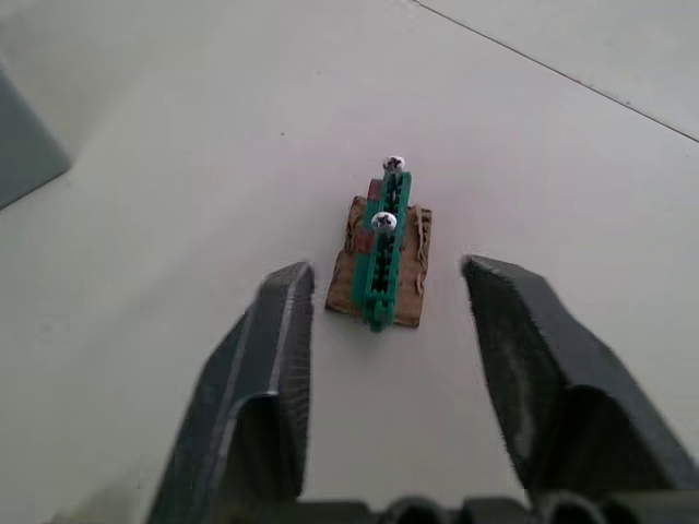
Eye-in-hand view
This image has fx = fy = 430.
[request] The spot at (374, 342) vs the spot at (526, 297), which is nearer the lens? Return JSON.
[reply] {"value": "spot at (526, 297)"}
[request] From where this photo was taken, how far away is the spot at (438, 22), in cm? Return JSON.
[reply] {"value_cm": 20.0}
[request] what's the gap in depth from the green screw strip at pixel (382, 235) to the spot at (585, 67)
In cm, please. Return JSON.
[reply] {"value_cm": 6.1}
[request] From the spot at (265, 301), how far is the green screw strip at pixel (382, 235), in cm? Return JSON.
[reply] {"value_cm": 5.9}
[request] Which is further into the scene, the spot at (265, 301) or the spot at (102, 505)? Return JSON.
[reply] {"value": "spot at (102, 505)"}
